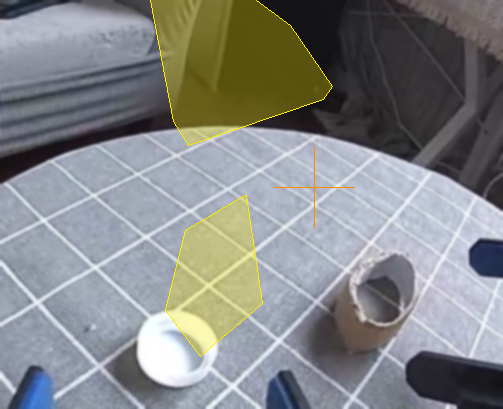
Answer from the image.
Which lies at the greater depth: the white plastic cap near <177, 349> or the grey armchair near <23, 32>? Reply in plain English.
I'd go with the grey armchair.
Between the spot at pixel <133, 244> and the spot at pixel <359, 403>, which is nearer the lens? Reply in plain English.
The spot at pixel <359, 403> is in front.
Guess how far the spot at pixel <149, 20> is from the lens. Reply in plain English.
Roughly 97.2 cm.
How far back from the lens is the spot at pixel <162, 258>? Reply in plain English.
Roughly 22.0 cm from the viewpoint.
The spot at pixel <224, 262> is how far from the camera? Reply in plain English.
It's about 22.8 cm away.
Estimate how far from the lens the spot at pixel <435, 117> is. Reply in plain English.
139.5 cm or so.
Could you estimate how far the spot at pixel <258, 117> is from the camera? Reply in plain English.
It's roughly 150.5 cm from the lens.
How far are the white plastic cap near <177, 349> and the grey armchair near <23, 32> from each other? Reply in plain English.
It comes to 83.5 cm.
